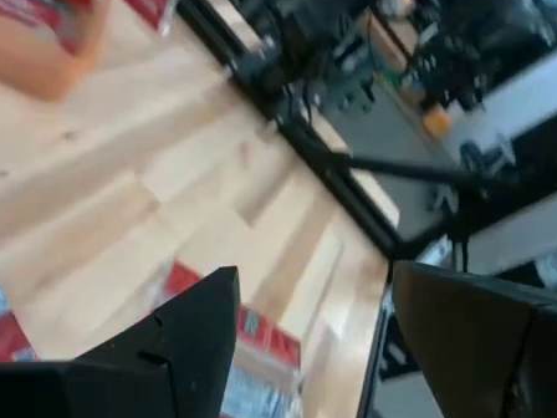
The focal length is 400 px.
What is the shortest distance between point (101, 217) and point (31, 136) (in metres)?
0.09

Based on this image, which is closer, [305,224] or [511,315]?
[511,315]

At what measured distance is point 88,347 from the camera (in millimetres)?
300

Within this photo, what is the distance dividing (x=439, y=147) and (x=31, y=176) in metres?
4.09

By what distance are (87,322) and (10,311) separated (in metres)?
0.06

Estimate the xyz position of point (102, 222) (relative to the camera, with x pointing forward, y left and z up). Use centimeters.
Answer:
(35.6, 15.6, -1.2)

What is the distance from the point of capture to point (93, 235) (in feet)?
1.13

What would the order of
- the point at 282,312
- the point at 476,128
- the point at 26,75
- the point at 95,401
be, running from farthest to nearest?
1. the point at 476,128
2. the point at 282,312
3. the point at 26,75
4. the point at 95,401

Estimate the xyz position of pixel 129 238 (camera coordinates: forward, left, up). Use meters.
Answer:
(0.371, 0.137, -0.027)

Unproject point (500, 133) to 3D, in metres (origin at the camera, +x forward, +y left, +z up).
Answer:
(3.722, -2.055, 0.697)

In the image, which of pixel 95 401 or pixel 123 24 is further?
pixel 123 24

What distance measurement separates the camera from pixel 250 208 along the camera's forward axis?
1.724 ft

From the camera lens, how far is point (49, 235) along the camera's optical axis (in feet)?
1.04

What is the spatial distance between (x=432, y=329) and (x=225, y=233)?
39.9 centimetres

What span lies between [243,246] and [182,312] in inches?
15.95

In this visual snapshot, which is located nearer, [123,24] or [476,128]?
[123,24]

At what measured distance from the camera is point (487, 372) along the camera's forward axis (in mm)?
63

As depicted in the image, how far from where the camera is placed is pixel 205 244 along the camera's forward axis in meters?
0.44

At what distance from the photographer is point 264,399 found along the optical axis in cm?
39.4

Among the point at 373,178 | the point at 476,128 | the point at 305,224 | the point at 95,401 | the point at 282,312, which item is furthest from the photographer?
the point at 476,128

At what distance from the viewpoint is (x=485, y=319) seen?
0.218 feet

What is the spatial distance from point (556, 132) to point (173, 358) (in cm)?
412.0

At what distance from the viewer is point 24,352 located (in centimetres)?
26.4
